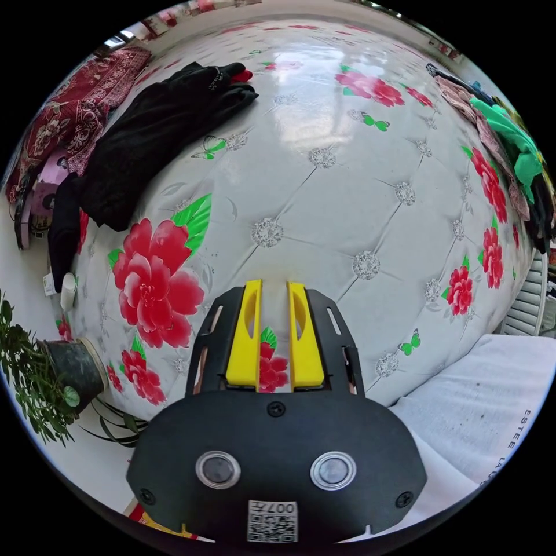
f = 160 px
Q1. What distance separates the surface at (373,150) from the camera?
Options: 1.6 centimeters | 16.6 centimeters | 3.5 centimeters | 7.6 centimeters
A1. 16.6 centimeters

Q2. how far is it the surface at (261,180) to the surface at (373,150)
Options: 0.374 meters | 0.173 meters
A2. 0.173 meters

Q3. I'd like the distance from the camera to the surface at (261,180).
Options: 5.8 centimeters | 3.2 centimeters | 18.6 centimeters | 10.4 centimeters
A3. 18.6 centimeters

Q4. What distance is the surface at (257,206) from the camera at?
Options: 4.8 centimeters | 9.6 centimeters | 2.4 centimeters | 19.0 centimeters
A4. 19.0 centimeters

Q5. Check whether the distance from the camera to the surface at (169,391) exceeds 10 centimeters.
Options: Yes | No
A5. Yes

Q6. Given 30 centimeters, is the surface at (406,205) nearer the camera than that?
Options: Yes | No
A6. Yes

